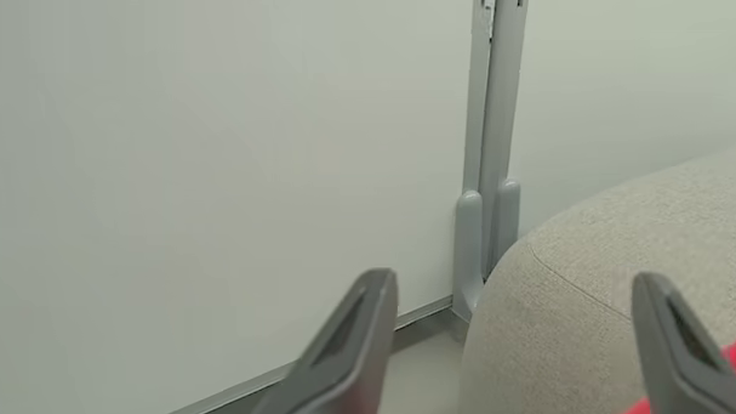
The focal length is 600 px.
Of point 369,27 and point 60,162, the one with the larger depth is point 369,27.
The image puts point 623,61 at a depth of 84.8 cm.
Measured in 3D, the distance from point 173,387 to point 95,408 is 7.3 cm.
Of point 173,387 and point 124,92, the more remote from the camera is point 173,387.
The z-distance from the camera to point 95,408 is 61.3 cm.
The estimated depth of point 152,168 from the camera is 55.9 cm.
